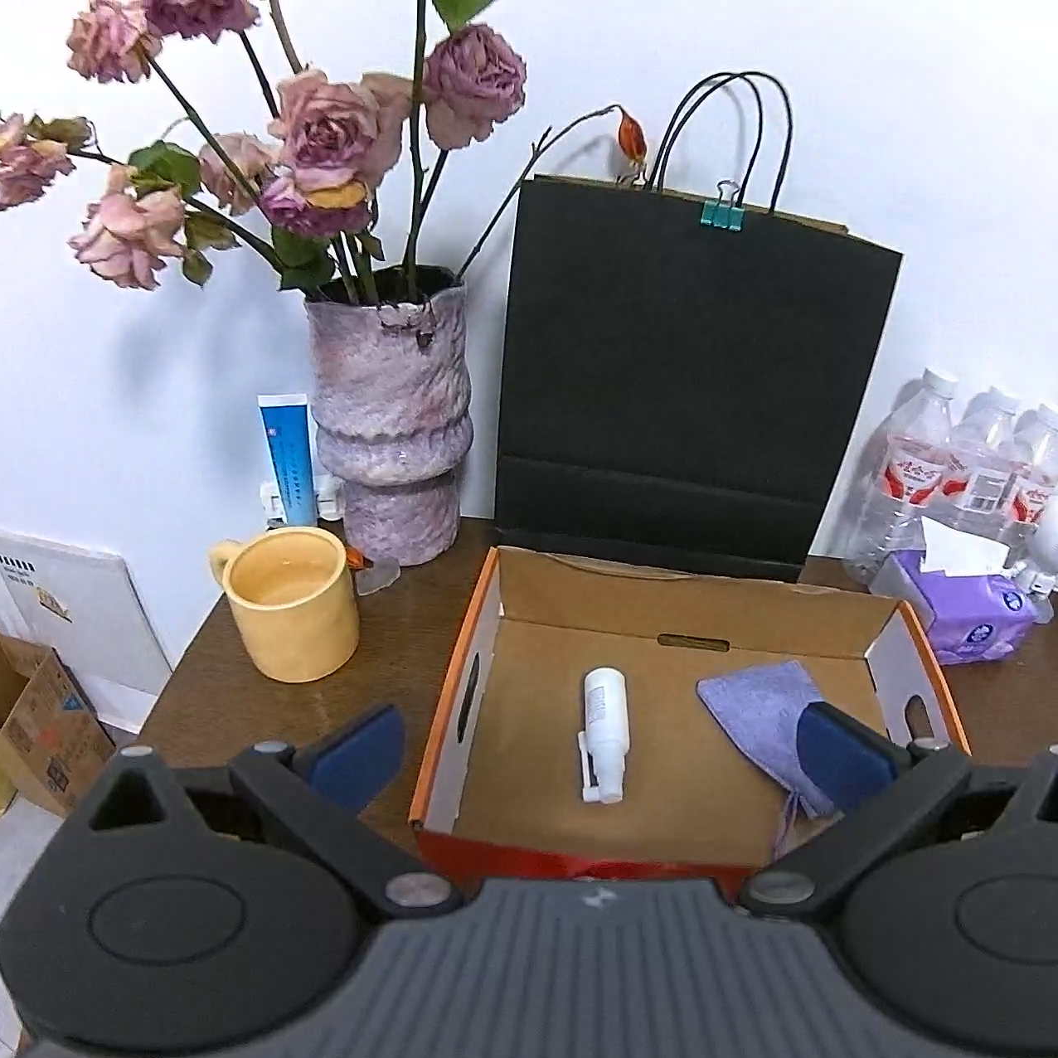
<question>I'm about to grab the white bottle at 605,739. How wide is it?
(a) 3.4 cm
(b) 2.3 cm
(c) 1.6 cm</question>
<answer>a</answer>
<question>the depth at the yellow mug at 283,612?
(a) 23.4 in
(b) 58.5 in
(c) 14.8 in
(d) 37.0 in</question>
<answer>c</answer>
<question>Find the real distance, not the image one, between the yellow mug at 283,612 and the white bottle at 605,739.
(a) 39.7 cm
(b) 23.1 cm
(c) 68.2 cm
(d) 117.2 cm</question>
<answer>b</answer>
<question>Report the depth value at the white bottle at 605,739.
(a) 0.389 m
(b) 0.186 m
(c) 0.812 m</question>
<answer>a</answer>
